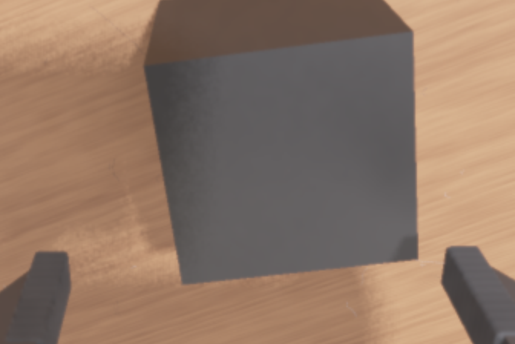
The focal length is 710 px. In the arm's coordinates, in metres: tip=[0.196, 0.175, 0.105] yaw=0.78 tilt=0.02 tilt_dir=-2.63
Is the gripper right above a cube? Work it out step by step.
Cube: pixel (285, 128)
Spot straight below the gripper: (251, 220)
Error right in the image: about 0.006 m
Error up in the image: about 0.018 m
Image right, in the arm's axes = (cos(yaw), sin(yaw)) = (cos(0.78), sin(0.78)) = (0.711, 0.703)
Image up, in the arm's axes = (-sin(yaw), cos(yaw)) = (-0.703, 0.711)
Move = error right * image right + error up * image up = 0.006 * (0.711, 0.703) + 0.018 * (-0.703, 0.711) = (-0.008, 0.017) m
Target = tip + move = (0.196, 0.175) + (-0.008, 0.017) = (0.188, 0.192) m
Length of the move = sqrt((-0.008)^2 + 0.017^2) = 0.019 m
Lined up (within 0.02 m)? 0.019 < 0.02, so yes
